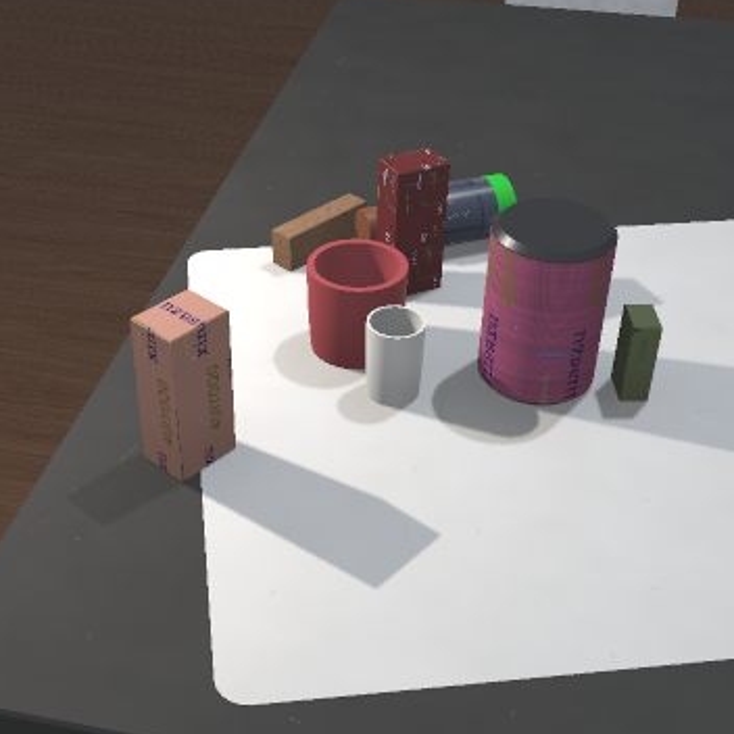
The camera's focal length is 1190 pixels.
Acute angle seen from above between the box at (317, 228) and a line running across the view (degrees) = 47°
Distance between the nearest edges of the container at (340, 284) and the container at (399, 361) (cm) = 0.6 centimeters
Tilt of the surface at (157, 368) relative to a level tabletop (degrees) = 90°
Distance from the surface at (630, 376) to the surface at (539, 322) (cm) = 7.7 centimeters
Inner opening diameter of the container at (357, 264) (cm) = 5.6 centimeters
